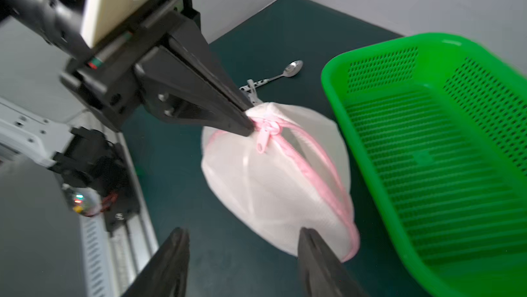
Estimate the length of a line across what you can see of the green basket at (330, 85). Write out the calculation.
True size ≈ 39.8 cm
Edge pixels: (432, 32), (432, 295)
Size in pixels = 295 − 32 = 263 px
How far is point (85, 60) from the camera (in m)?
0.123
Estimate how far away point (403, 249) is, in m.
0.243
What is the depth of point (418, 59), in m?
0.430
